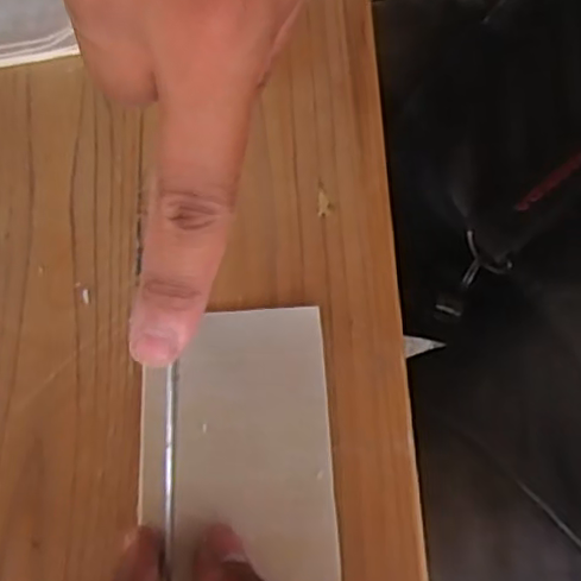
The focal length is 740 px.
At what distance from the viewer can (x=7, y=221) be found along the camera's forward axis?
0.27 meters

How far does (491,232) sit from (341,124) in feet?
0.45

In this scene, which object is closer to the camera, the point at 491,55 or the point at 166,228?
the point at 166,228

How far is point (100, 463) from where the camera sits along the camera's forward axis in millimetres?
249

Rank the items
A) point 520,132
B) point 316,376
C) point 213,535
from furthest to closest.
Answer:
point 520,132, point 316,376, point 213,535

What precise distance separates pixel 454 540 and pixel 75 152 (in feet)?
0.80

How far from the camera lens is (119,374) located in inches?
10.18

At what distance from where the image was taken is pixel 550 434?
0.35m

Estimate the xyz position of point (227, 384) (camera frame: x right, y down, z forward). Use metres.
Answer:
(-0.022, 0.032, 0.257)

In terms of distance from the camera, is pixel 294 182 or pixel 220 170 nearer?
pixel 220 170

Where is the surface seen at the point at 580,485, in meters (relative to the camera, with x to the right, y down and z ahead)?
(0.126, 0.085, 0.340)

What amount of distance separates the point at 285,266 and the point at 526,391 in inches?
6.17

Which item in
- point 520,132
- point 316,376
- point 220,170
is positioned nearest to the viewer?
point 220,170

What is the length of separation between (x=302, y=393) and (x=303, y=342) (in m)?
0.02

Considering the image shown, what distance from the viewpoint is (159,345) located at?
7.57 inches

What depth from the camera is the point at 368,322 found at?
0.883ft

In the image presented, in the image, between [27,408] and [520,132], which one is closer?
[27,408]

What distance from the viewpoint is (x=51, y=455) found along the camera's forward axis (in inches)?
9.82

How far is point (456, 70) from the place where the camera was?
41.8cm

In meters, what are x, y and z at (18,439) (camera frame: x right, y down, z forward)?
(-0.094, 0.051, 0.250)

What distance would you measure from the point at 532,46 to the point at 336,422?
0.26m

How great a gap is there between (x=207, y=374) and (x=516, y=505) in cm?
17.3

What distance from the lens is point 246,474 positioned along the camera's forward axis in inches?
9.84
